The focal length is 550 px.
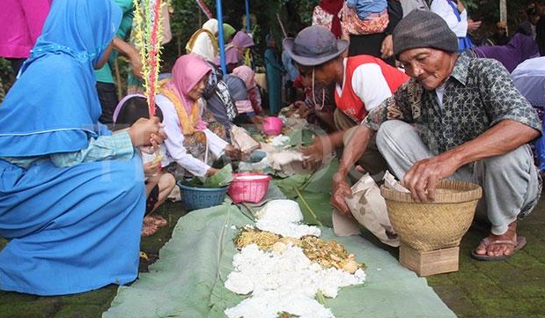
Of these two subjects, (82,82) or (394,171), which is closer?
(82,82)

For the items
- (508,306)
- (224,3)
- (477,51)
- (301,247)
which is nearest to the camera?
(508,306)

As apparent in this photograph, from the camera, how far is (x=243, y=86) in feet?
24.3

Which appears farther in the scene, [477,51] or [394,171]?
[477,51]

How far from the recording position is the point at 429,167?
2.51 meters

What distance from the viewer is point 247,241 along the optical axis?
9.92 ft

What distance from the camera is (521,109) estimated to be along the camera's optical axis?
8.55ft

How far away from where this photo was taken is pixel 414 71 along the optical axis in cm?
279

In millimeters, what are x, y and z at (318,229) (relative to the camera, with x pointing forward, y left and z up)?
(3299, -274, -422)

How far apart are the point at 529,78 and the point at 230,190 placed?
2746 millimetres

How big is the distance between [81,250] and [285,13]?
10576 millimetres

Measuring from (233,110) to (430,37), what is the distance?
403 cm

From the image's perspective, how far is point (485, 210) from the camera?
118 inches

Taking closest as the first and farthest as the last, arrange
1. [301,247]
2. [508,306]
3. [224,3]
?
[508,306]
[301,247]
[224,3]

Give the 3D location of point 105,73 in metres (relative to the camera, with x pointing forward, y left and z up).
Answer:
(4.00, 1.23, 0.63)

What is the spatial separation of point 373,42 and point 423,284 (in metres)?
3.46

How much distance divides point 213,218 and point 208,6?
10665 millimetres

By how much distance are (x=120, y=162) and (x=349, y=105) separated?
5.95 feet

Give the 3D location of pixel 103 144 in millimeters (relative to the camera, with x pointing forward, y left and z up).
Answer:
(2688, 836, 74)

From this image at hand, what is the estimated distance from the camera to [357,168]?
157 inches

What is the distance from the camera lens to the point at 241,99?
7398 millimetres

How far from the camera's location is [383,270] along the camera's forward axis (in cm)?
273
